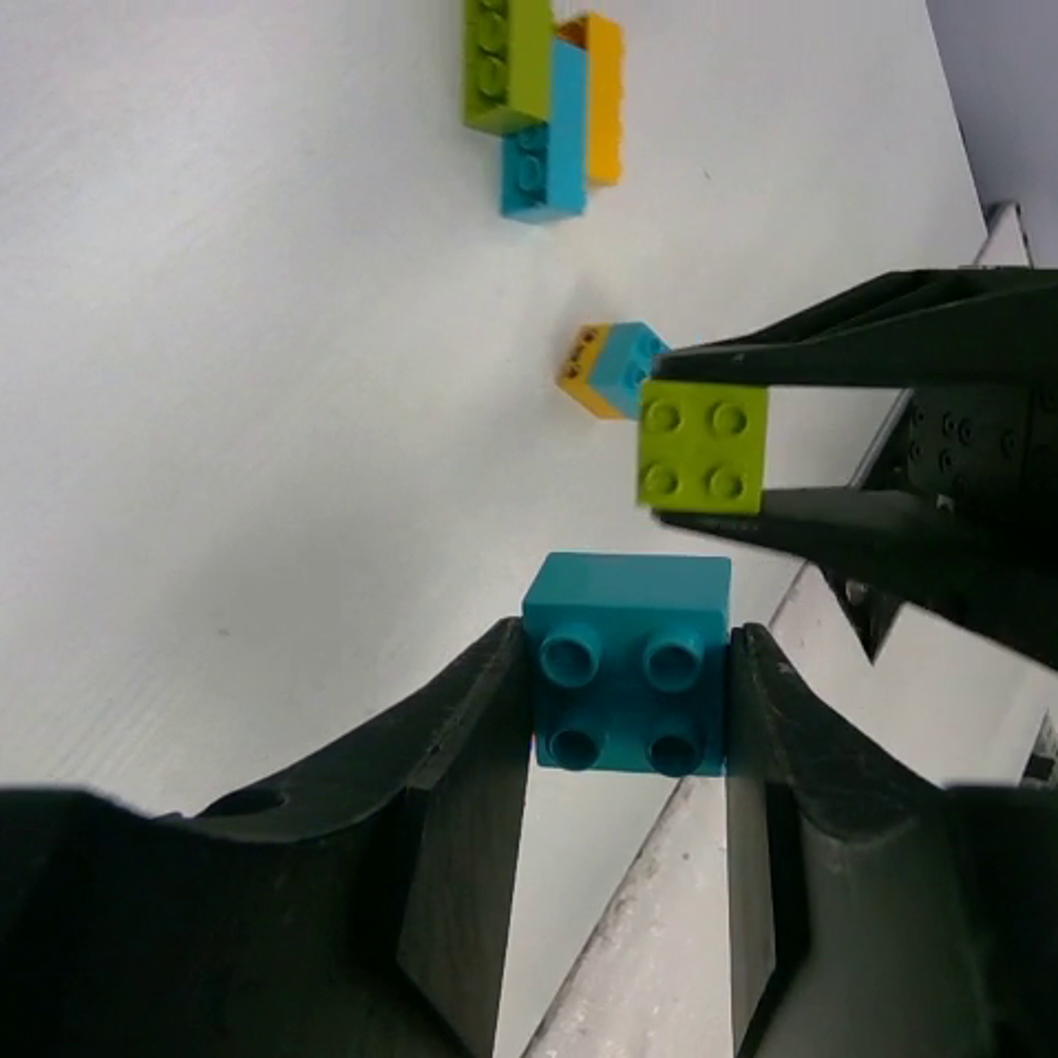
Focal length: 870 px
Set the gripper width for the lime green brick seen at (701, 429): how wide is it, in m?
0.03 metres
